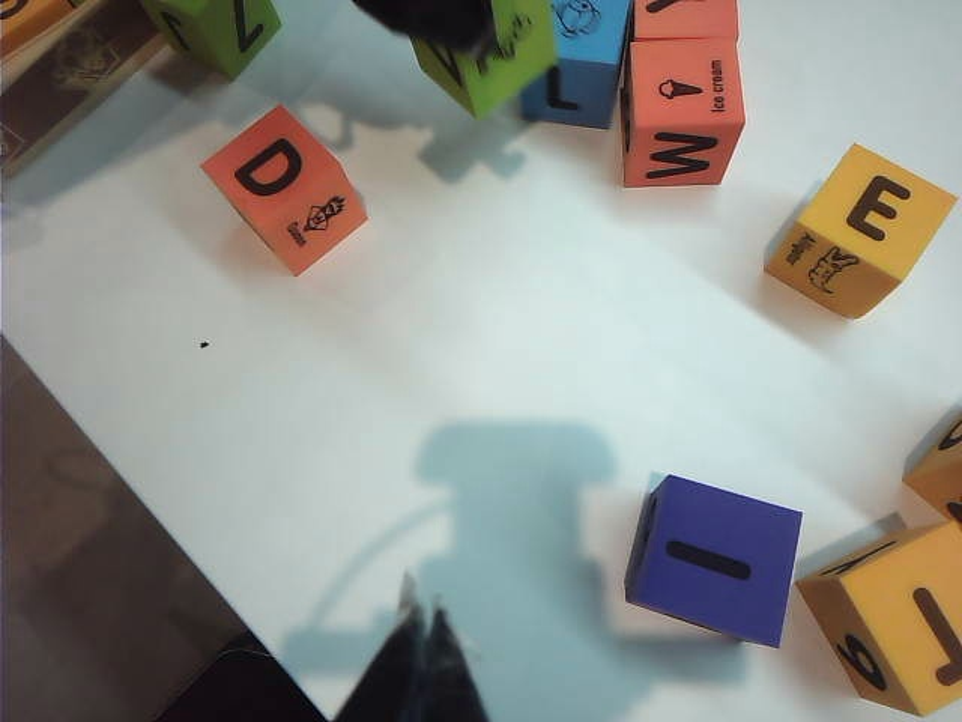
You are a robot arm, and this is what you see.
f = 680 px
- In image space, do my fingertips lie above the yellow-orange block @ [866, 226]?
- no
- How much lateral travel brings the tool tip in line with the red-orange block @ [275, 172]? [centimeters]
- left 9.9 centimeters
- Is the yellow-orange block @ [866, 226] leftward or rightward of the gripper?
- right
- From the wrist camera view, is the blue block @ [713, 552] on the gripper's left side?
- no
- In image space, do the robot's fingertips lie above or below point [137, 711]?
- above
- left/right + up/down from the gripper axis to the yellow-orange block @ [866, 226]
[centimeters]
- right 16.7 centimeters, down 2.5 centimeters
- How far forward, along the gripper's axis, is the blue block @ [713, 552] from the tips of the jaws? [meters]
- 0.122 meters
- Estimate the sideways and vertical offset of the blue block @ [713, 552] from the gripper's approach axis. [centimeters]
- right 9.0 centimeters, down 11.5 centimeters
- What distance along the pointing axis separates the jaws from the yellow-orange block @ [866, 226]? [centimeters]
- 22.4 centimeters
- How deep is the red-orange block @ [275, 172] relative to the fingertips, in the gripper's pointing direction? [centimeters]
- 26.4 centimeters
